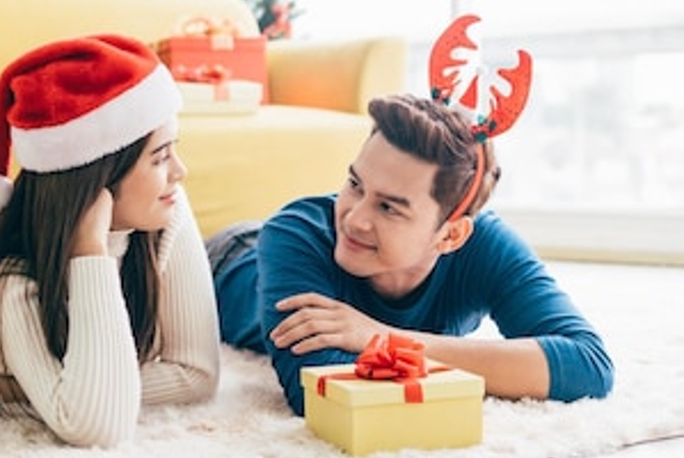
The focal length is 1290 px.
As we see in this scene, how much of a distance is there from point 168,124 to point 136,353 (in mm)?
312

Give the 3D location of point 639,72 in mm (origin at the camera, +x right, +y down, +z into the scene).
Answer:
(1027, -541, 4460)

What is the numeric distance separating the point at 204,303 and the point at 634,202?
2.84m

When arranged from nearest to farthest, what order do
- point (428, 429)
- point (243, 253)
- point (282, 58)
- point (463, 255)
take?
point (428, 429)
point (463, 255)
point (243, 253)
point (282, 58)

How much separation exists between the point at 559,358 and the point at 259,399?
44 centimetres

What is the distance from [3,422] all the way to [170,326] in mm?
266

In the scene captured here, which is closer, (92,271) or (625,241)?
(92,271)

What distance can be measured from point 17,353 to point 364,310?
1.76 ft

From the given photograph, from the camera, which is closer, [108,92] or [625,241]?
[108,92]

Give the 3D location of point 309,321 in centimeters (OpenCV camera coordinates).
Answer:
(-4, 13, 178)

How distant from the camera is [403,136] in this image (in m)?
1.79

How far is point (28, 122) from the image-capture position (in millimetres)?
1679

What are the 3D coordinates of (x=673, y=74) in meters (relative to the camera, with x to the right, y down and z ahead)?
(1.12, -0.52, 4.35)

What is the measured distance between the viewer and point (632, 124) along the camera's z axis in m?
4.50

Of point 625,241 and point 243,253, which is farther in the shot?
point 625,241

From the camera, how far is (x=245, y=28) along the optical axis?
391 centimetres

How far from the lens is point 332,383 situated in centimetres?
162

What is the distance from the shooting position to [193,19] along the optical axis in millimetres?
3441

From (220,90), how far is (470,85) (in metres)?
1.37

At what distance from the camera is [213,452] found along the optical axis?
161 centimetres

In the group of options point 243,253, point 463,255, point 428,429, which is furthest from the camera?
point 243,253

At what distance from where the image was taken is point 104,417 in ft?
5.33

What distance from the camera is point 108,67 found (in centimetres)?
170
